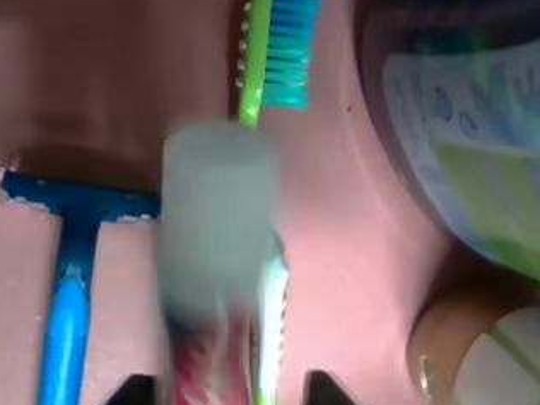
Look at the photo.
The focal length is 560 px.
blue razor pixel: <70, 322>
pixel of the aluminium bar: not visible
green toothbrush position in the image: <274, 50>
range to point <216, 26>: 142 mm
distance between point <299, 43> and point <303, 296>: 71 mm
